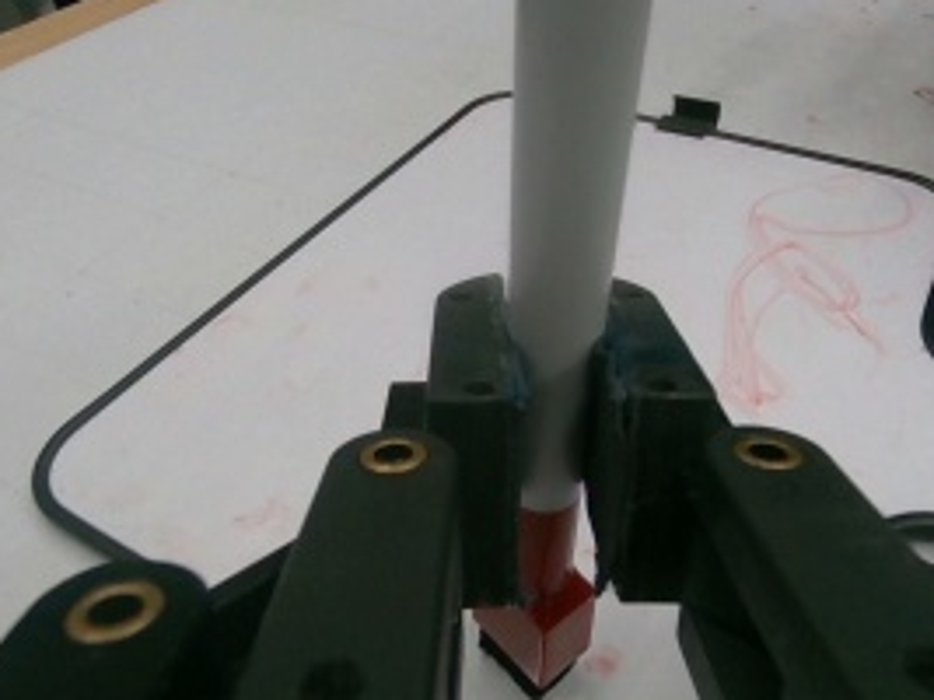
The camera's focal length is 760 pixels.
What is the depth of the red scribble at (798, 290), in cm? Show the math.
Real size ~ 3.2 cm
Edge pixels: (731, 276), (861, 303)
Size in the image = sqrt((861 - 731)**2 + (303 - 276)**2) = 133 px
Distance from the camera = focal length * real size / size in the image = 760 * 3.2 / 133 = 18.3 cm
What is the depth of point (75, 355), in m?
0.19
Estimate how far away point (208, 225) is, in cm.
23.1
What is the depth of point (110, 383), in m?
0.18
